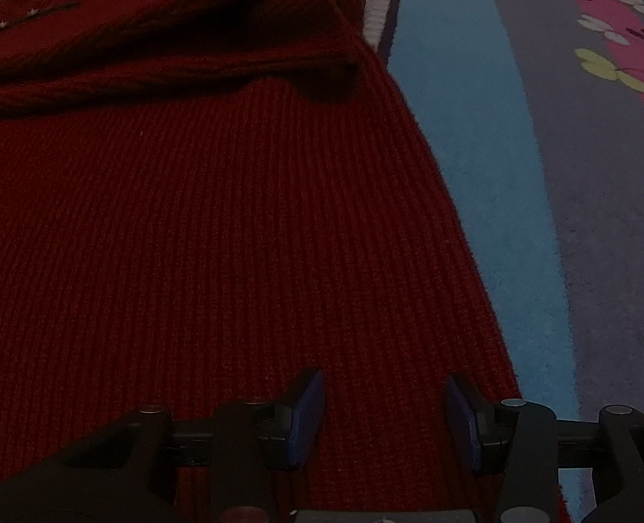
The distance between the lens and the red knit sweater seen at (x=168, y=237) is 205 millimeters.
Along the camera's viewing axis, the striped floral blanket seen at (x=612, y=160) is 267 millimeters out.
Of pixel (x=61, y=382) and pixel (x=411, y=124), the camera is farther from pixel (x=411, y=124).
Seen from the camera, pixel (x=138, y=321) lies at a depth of 181 millimeters.
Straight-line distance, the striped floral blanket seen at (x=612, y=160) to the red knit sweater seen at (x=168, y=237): 271 millimeters.
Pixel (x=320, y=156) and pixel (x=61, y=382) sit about 157 millimeters from each other.
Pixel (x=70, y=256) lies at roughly 200 millimeters from the camera.
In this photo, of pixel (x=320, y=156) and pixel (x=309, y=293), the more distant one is pixel (x=320, y=156).
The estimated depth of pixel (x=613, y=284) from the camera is 206 millimeters.
